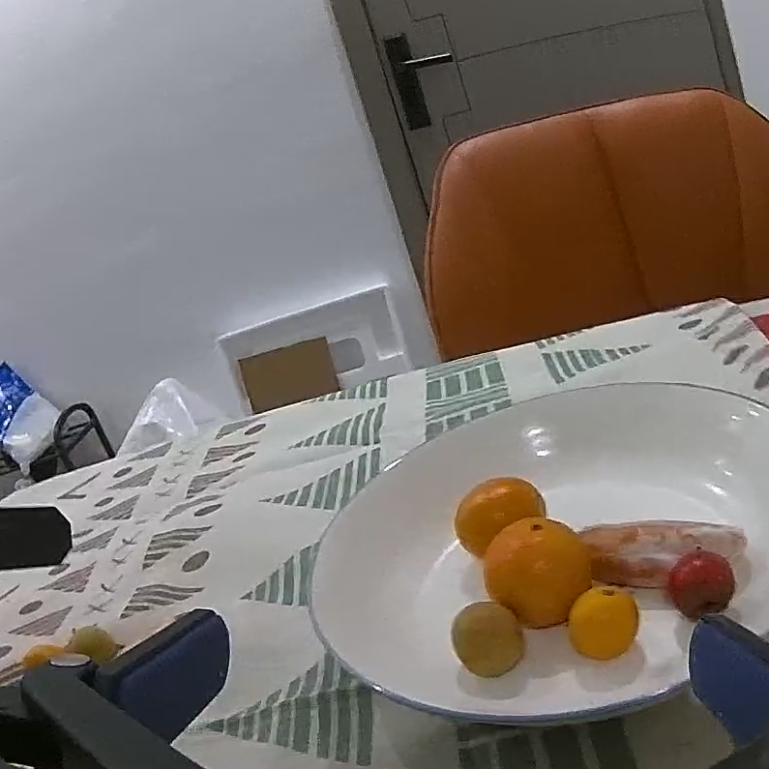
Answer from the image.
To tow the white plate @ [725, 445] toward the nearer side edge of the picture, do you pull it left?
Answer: No
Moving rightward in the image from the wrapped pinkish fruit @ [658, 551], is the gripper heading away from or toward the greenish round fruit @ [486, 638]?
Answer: Away from
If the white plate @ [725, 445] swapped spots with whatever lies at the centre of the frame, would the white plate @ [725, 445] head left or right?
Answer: Left
